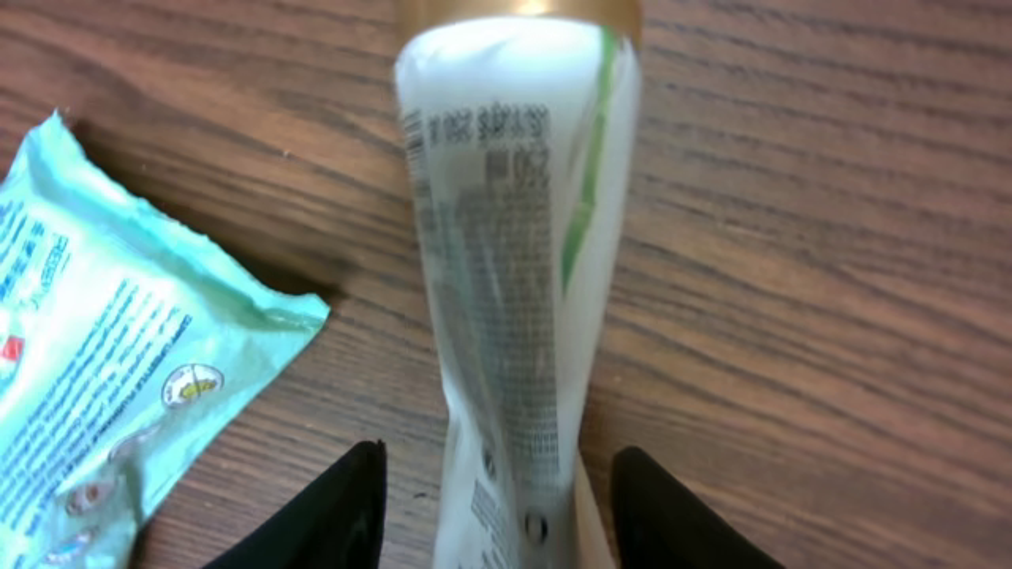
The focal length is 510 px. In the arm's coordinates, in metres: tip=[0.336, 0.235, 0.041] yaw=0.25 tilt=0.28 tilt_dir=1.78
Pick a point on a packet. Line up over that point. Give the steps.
Packet: pixel (149, 337)
Spot straight below the gripper: (499, 379)
Error right in the image ≈ -0.082 m
Error up in the image ≈ 0.018 m
Image right, in the arm's axes = (cos(yaw), sin(yaw)) = (cos(0.25), sin(0.25)) = (0.969, 0.247)
Image up, in the arm's axes = (-sin(yaw), cos(yaw)) = (-0.247, 0.969)
Move = error right × image right + error up × image up = -0.082 × (0.969, 0.247) + 0.018 × (-0.247, 0.969) = (-0.084, -0.003) m
Target = tip + move = (0.336, 0.235) + (-0.084, -0.003) = (0.252, 0.232) m
Distance to move = √((-0.084)² + (-0.003)²) = 0.084 m
Lined up to begin with (within 0.02 m)? 0.084 ≥ 0.02, so no
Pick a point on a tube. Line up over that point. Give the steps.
Tube: pixel (517, 70)
Spot straight below the gripper: (499, 379)
Error right in the image ≈ 0.002 m
Error up in the image ≈ 0.073 m
Image right, in the arm's axes = (cos(yaw), sin(yaw)) = (cos(0.25), sin(0.25)) = (0.969, 0.247)
Image up, in the arm's axes = (-sin(yaw), cos(yaw)) = (-0.247, 0.969)
Move = error right × image right + error up × image up = 0.002 × (0.969, 0.247) + 0.073 × (-0.247, 0.969) = (-0.016, 0.071) m
Target = tip + move = (0.336, 0.235) + (-0.016, 0.071) = (0.320, 0.306) m
Distance to move = √((-0.016)² + 0.071²) = 0.073 m
Lined up to begin with (within 0.02 m)? 0.073 ≥ 0.02, so no
